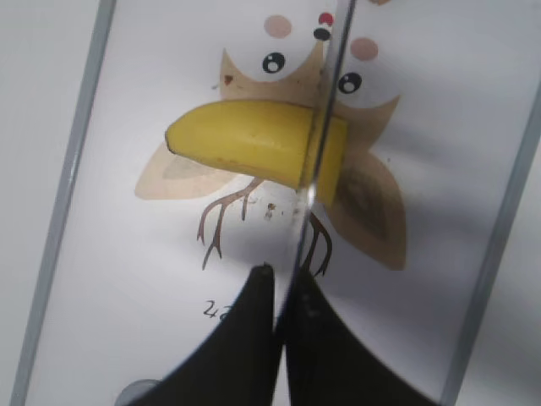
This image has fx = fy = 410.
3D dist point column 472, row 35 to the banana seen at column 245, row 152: 12.1cm
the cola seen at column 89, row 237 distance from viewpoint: not in view
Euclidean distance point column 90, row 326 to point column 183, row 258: 6.0cm
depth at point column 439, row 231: 20.4cm
